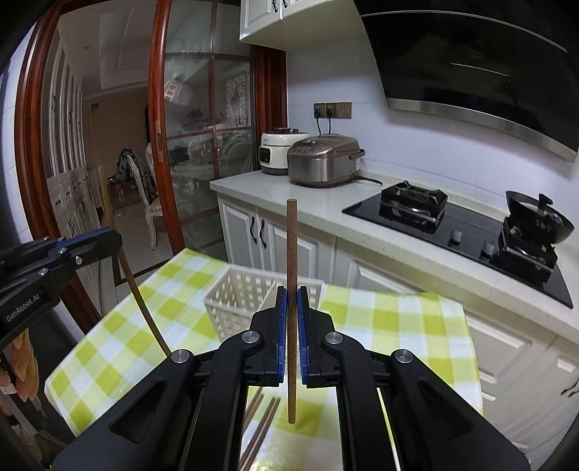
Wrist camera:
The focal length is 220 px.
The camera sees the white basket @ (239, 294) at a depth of 34.7 centimeters.
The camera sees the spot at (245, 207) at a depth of 97.2 centimeters.
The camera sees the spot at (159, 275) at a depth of 54.6 centimeters.
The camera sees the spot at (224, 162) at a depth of 131.3 centimeters.
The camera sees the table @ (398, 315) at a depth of 41.5 centimeters.
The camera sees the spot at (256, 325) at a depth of 9.1 centimeters.
